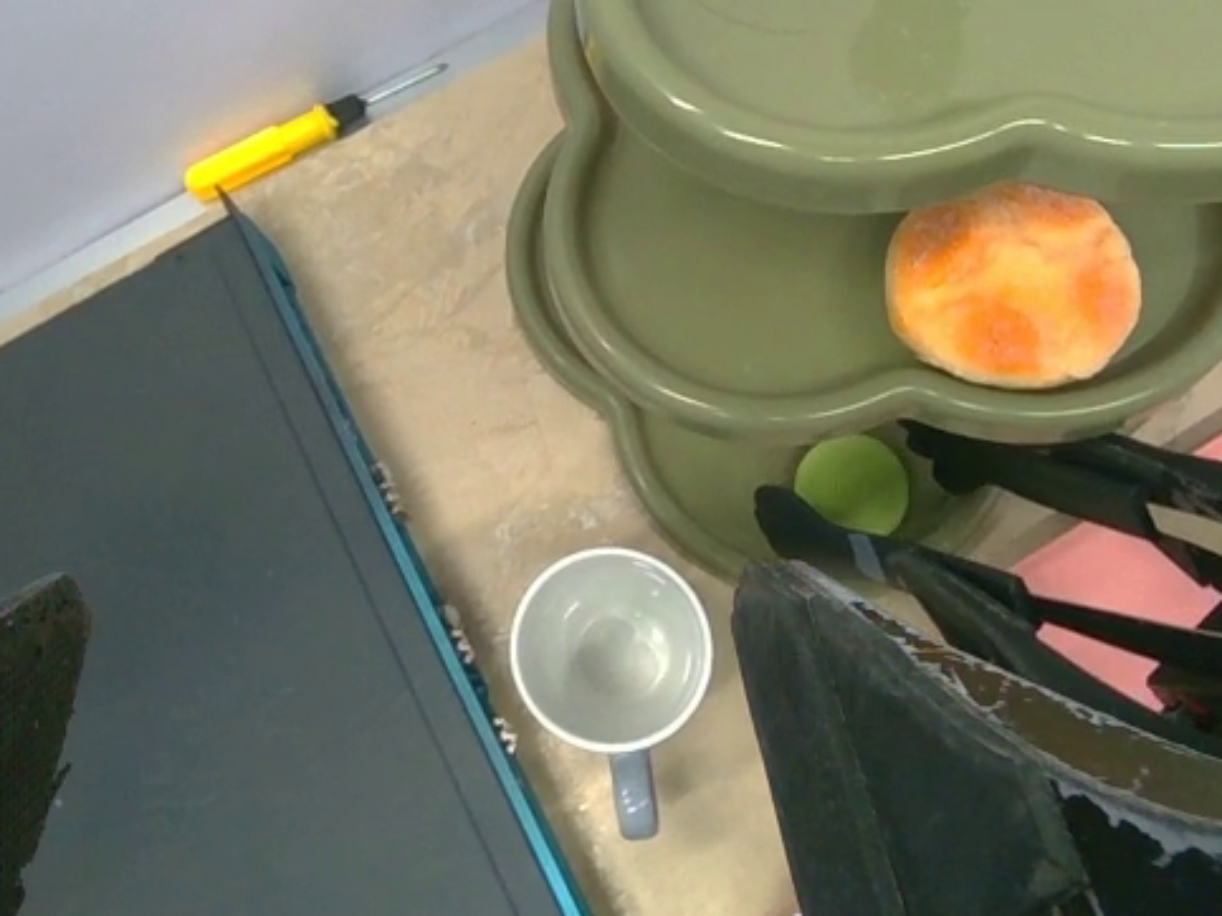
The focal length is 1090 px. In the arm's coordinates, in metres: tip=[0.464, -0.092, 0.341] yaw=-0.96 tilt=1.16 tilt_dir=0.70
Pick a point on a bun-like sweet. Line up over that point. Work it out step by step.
Bun-like sweet: pixel (1008, 261)
Where the gripper would land: (596, 699)
Gap right in the image ≈ 0.126 m
Gap up in the image ≈ 0.110 m
Image right, in the arm's axes = (cos(yaw), sin(yaw)) = (cos(-0.96), sin(-0.96)) = (0.574, -0.819)
Image up, in the arm's axes = (-sin(yaw), cos(yaw)) = (0.819, 0.574)
Move = gap right × image right + gap up × image up = 0.126 × (0.574, -0.819) + 0.110 × (0.819, 0.574) = (0.162, -0.040) m
New position = tip + move = (0.464, -0.092) + (0.162, -0.040) = (0.626, -0.132) m
Length of the move = √(0.162² + (-0.040)²) = 0.167 m
Lined up before the move (within 0.02 m)? 0.167 ≥ 0.02, so no
